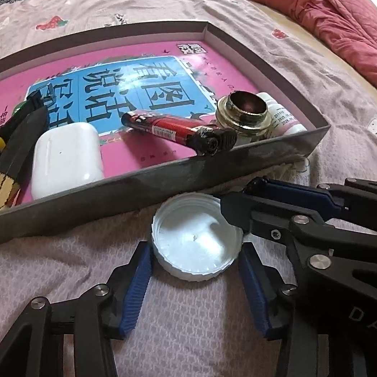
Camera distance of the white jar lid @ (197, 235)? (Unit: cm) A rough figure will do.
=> About 12 centimeters from the camera.
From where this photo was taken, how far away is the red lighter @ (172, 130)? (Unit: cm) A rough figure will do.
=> I'd estimate 11 centimeters.
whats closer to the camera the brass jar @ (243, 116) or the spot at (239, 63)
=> The brass jar @ (243, 116) is nearer the lens.
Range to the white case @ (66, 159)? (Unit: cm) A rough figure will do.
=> Depth: 10 centimeters.
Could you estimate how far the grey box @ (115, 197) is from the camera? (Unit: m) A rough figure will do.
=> Depth: 0.10 meters.
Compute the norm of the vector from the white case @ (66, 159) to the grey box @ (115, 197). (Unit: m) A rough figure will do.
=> They're about 0.04 meters apart.
